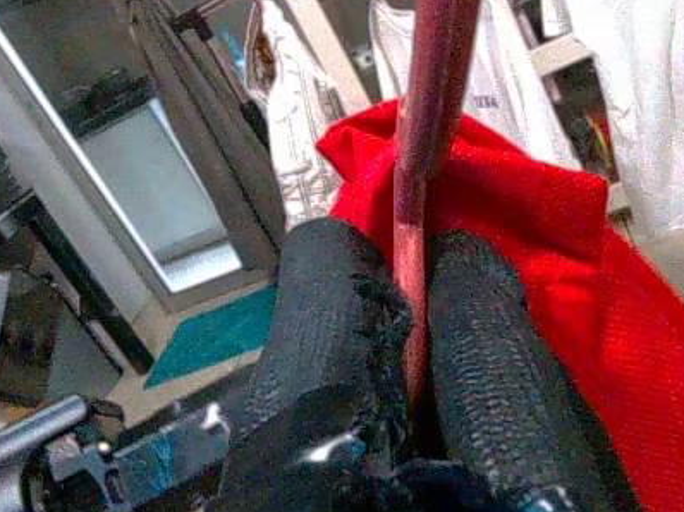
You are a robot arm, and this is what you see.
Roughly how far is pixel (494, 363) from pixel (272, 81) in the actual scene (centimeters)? About 98.8cm
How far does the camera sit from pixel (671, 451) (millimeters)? About 107mm
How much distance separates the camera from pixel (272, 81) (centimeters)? About 100.8cm
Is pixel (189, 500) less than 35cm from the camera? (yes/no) Yes
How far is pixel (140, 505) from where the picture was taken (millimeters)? About 182mm
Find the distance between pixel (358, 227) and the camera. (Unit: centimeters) About 10.0cm
